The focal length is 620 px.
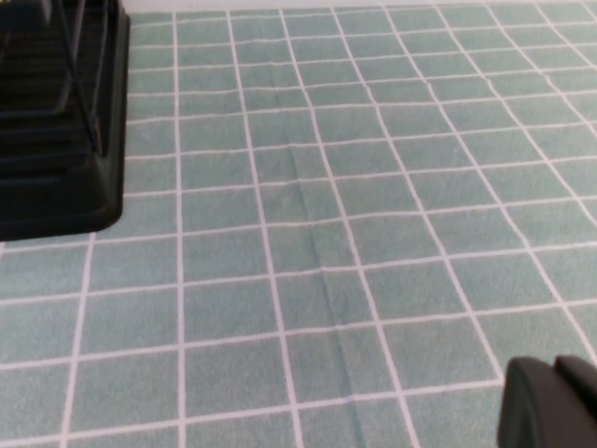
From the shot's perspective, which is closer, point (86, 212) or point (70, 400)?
point (70, 400)

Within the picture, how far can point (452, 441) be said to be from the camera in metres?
0.29

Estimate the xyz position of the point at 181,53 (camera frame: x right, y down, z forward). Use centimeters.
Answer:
(-9.9, -14.5, 53.0)

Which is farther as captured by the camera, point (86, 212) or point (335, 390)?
point (86, 212)

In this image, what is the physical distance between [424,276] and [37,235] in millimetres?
228

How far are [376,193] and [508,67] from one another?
0.703ft

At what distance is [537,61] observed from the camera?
1.787 ft

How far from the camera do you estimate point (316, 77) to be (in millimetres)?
512

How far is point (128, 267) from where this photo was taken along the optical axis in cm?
35.3

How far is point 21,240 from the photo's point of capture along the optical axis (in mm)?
368

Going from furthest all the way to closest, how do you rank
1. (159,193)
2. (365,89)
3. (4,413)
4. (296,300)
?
1. (365,89)
2. (159,193)
3. (296,300)
4. (4,413)

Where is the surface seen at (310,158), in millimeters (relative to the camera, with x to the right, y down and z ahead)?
(9, -46, 432)

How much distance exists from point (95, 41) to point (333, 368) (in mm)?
317

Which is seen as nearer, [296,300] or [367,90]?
[296,300]

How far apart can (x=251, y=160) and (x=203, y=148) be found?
36 mm

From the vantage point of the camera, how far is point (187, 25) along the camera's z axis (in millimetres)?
568

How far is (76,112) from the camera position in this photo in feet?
1.24

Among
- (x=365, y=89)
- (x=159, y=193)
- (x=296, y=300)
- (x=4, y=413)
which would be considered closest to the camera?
(x=4, y=413)

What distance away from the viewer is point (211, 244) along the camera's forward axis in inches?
14.51

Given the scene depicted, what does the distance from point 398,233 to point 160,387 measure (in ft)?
0.55

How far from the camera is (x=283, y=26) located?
0.57 m

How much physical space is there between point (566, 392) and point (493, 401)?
22.1 cm

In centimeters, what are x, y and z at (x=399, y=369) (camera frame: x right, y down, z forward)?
(5.1, 7.3, 31.2)
